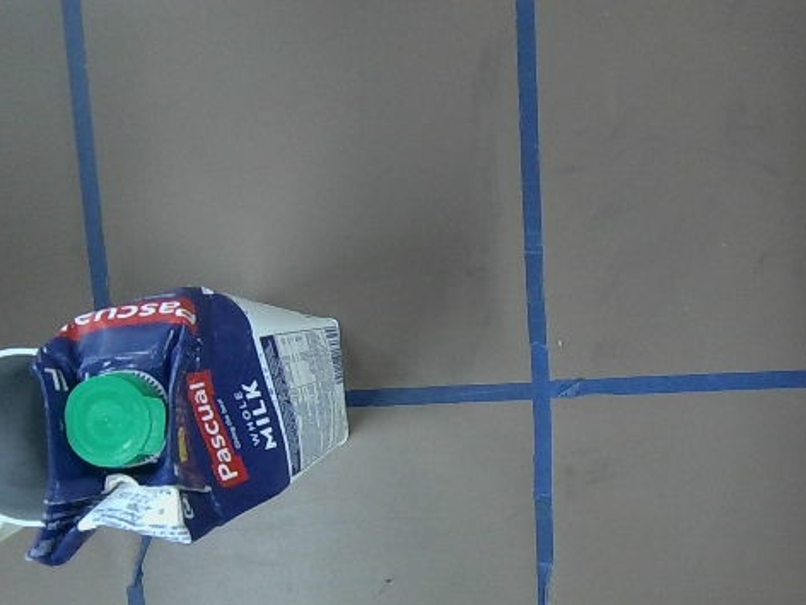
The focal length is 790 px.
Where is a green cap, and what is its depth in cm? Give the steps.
Pixel: (115, 414)
Edge pixels: (65, 420), (166, 420)
Apparent span = 166 - 65 = 101 px
Actual span ~ 3.2 cm
Depth = focal length * actual span / apparent span = 790 * 3.2 / 101 = 25.0 cm
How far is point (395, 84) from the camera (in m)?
0.43
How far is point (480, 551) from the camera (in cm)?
46.7
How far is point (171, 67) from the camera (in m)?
0.43
